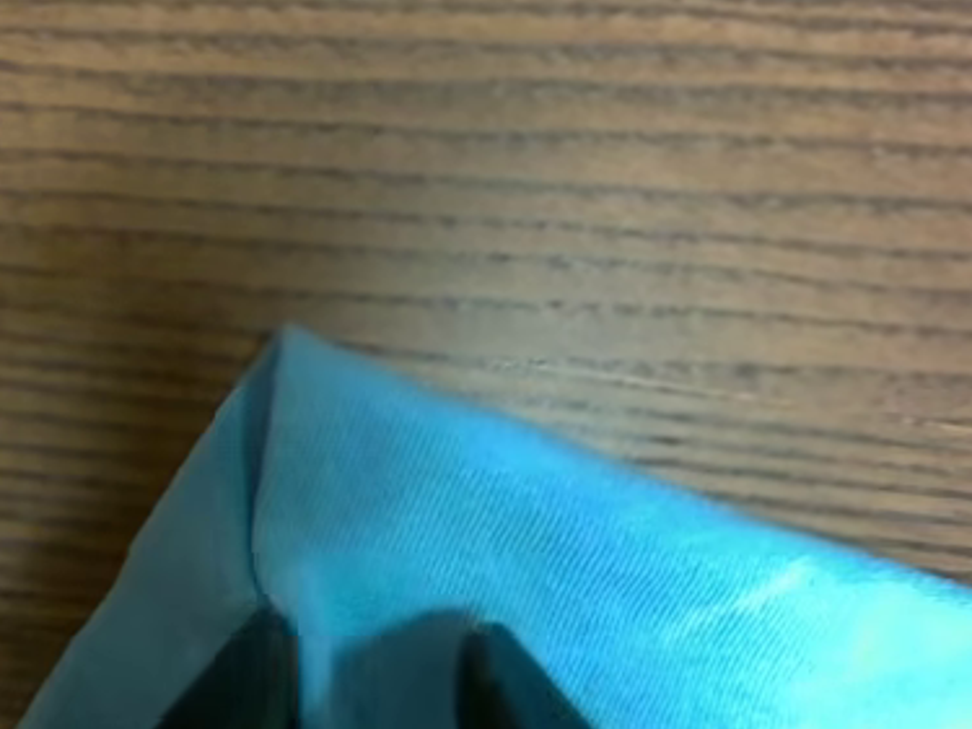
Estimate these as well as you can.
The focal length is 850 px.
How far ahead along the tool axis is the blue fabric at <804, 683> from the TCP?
7 mm
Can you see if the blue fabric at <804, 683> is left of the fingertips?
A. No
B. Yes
A
